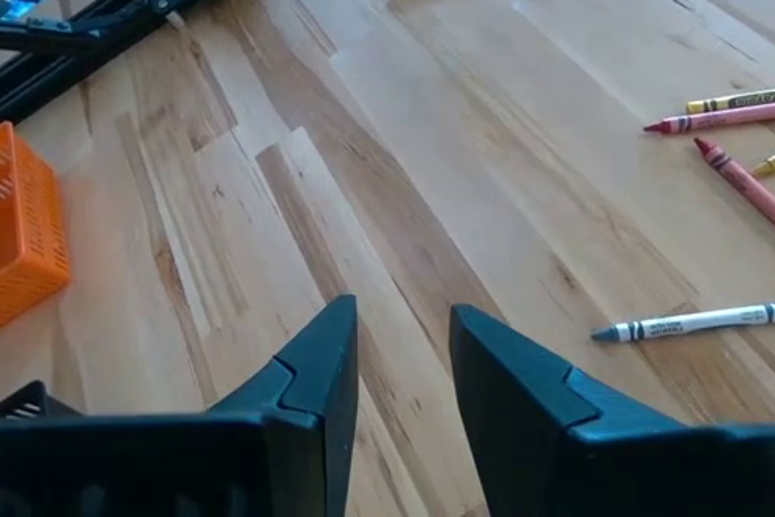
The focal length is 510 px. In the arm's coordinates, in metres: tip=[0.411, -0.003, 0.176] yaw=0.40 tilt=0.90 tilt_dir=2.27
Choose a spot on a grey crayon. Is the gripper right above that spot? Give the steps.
Grey crayon: at (700, 323)
Spot straight below the gripper: (512, 428)
Error right in the picture ≈ 0.097 m
Error up in the picture ≈ 0.044 m
Picture right, in the arm's axes = (cos(yaw), sin(yaw)) = (cos(0.40), sin(0.40)) = (0.921, 0.389)
Picture up, in the arm's axes = (-sin(yaw), cos(yaw)) = (-0.389, 0.921)
Move = error right × picture right + error up × picture up = 0.097 × (0.921, 0.389) + 0.044 × (-0.389, 0.921) = (0.072, 0.078) m
Target = tip + move = (0.411, -0.003) + (0.072, 0.078) = (0.483, 0.075) m
Length of the move = √(0.072² + 0.078²) = 0.106 m
Lined up (within 0.02 m)? 0.106 ≥ 0.02, so no
